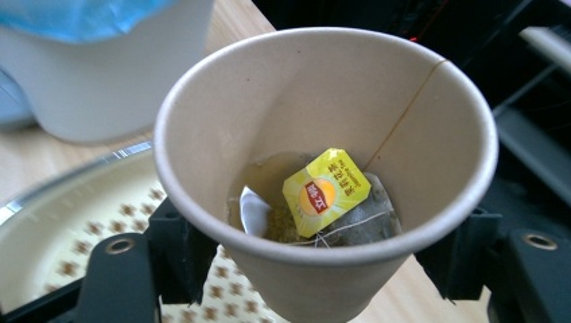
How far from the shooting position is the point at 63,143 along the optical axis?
286 millimetres

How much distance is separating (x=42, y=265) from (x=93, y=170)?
4.9 centimetres

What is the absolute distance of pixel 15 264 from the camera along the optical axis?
128mm

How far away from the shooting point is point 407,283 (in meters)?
0.322

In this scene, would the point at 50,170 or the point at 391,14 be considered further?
the point at 391,14

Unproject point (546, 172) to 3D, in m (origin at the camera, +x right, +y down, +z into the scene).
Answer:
(1.374, 0.062, 1.529)

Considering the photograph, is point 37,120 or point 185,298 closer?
point 185,298

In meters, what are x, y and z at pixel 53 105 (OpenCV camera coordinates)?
(-0.196, -0.047, 0.245)

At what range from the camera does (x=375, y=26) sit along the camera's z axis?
1518 millimetres

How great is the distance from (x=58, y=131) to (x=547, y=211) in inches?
89.74

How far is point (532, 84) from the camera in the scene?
143.6cm

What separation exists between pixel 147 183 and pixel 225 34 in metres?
0.403

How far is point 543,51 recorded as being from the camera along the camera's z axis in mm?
1106

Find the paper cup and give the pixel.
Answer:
[323,101]

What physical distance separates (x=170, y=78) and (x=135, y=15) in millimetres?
116

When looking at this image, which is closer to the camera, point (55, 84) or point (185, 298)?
point (185, 298)

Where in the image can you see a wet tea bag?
(364,222)

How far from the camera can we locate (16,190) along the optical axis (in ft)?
0.810

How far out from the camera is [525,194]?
1762mm
